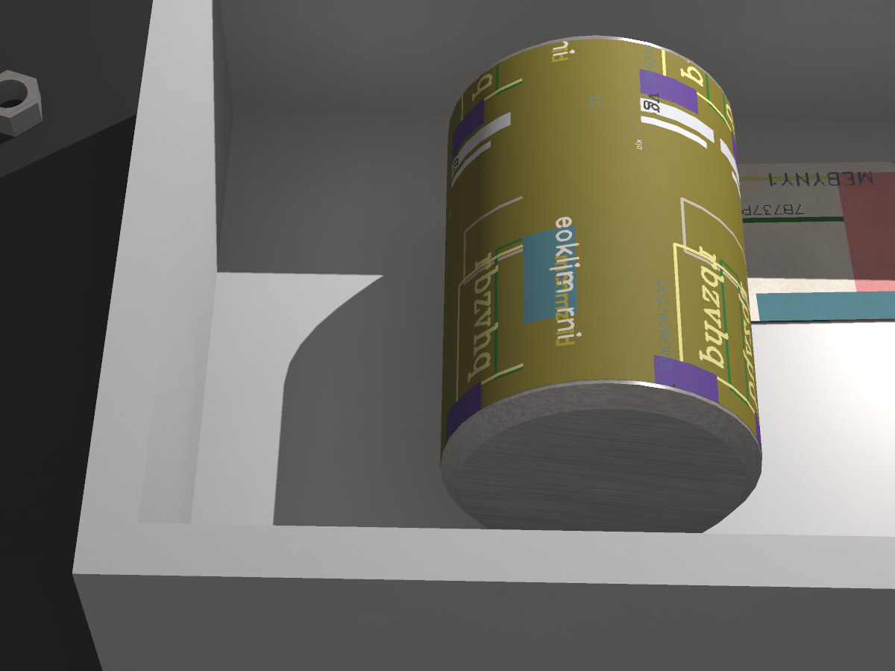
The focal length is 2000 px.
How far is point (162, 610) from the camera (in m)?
0.42
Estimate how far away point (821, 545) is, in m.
0.41
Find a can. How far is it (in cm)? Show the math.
Position in the image: (597, 295)
Opposite edges: (445, 280), (747, 286)
Apparent span = sqrt((747 - 445)^2 + (286 - 280)^2) = 302 px
Real span ≈ 7.2 cm
Depth = focal length * real span / apparent span = 2000 * 7.2 / 302 = 47.7 cm
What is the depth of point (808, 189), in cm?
55.7
